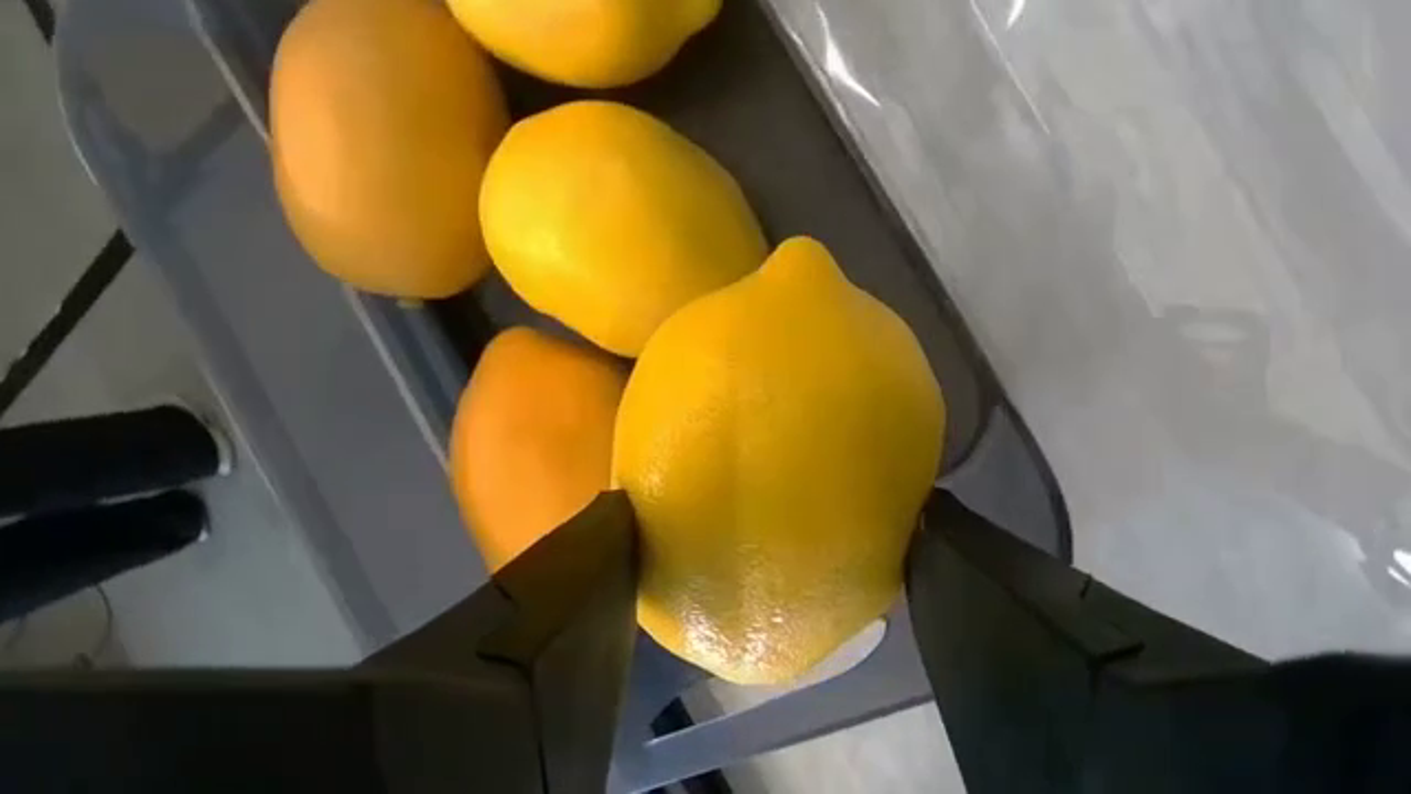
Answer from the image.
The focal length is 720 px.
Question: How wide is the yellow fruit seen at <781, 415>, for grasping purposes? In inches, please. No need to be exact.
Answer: ~2in

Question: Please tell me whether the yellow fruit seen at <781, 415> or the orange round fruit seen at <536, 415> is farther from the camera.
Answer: The orange round fruit

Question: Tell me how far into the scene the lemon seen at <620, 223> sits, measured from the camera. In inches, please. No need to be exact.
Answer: ~5in

